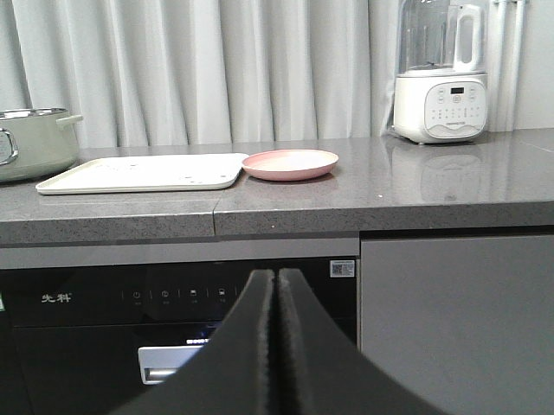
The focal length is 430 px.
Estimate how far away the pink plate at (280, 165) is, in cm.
90.7
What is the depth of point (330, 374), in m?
0.070
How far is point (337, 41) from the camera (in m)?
1.211
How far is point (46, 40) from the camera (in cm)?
123.3
